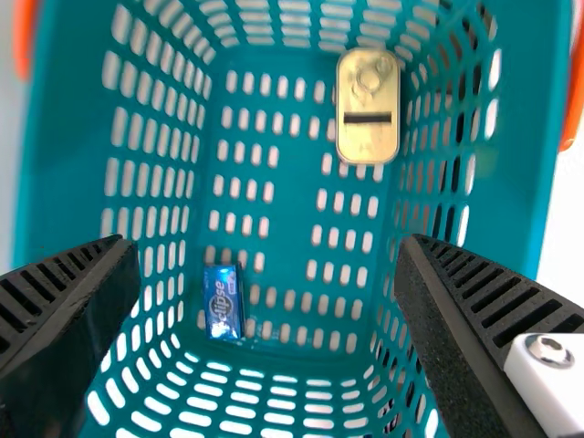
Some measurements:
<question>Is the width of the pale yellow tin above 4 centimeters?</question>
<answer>Yes</answer>
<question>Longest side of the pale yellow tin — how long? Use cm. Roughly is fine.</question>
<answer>10 centimeters</answer>
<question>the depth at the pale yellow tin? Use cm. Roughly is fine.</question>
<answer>32 centimeters</answer>
